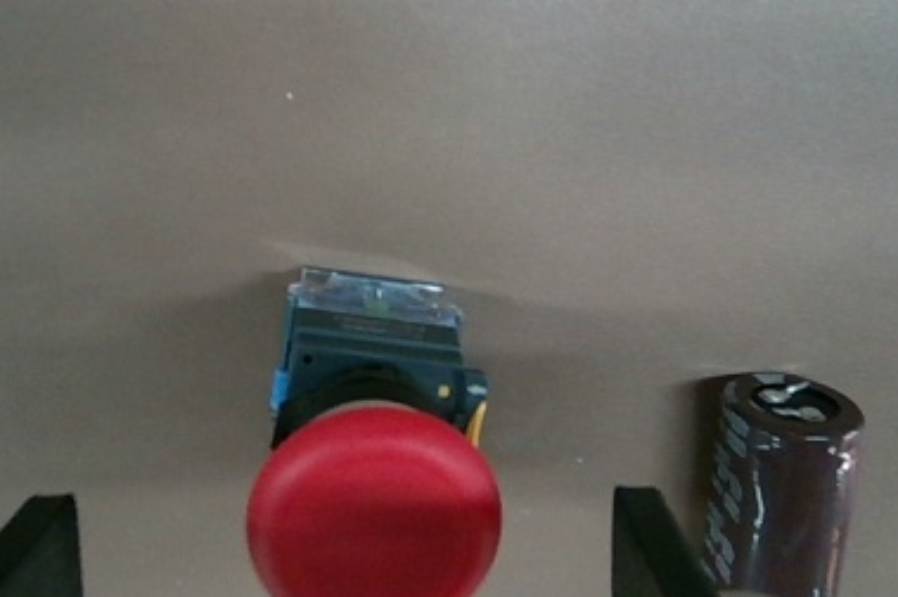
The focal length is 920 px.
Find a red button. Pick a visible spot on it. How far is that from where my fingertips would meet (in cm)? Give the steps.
Where the fingertips would meet: at (350, 513), depth ~ 16.4 cm
Red button: at (377, 505), depth ~ 13.3 cm
Ahead = object depth - fingertip depth = 13.3 - 16.4 = -3.1 cm
Right of the fingertips ~ 0.6 cm
Down from the fingertips ~ -1.3 cm
Distance = sqrt(ahead**2 + right**2 + down**2) = sqrt((-3.1)**2 + 0.6**2 + (-1.3)**2) = 3.4 cm
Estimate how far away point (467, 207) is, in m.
0.203
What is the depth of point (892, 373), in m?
0.220
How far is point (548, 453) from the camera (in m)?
0.218
